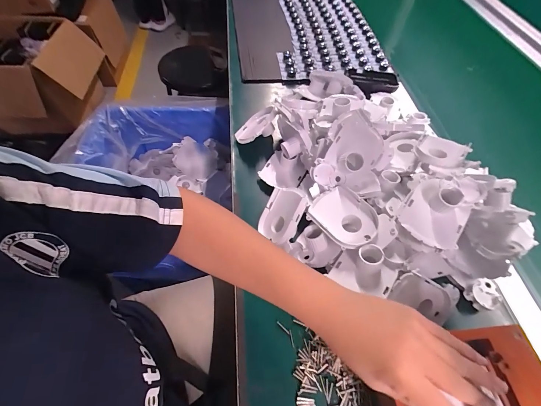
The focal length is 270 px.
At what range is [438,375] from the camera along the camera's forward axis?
188mm

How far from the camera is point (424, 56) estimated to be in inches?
54.59

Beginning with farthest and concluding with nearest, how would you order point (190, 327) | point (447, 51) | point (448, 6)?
point (447, 51) → point (448, 6) → point (190, 327)

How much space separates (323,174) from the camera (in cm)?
35.9

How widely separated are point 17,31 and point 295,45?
128.8cm

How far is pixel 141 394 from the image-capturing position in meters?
0.238

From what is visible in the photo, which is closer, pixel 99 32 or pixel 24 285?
pixel 24 285

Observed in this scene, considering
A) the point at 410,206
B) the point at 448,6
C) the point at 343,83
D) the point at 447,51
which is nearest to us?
the point at 410,206

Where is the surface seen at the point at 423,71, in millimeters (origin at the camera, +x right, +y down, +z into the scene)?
(825, -712, 1452)

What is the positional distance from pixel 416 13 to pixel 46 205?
153.5 centimetres

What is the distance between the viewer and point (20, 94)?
3.647ft

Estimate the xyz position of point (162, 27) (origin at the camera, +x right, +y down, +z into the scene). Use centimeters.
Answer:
(-72.8, -118.1, 180.4)

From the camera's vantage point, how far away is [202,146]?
0.838 meters

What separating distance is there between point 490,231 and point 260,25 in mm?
678

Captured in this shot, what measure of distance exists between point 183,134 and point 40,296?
689 mm

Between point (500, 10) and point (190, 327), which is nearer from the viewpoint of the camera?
point (190, 327)

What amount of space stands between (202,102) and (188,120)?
6.4 cm

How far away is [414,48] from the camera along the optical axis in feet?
4.435

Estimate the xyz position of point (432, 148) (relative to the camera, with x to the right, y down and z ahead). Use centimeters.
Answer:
(22.6, -7.6, 37.4)

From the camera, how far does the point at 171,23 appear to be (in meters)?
1.778

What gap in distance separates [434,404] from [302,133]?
32.0 centimetres

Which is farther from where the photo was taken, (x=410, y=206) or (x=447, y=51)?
(x=447, y=51)

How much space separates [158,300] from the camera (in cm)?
47.8
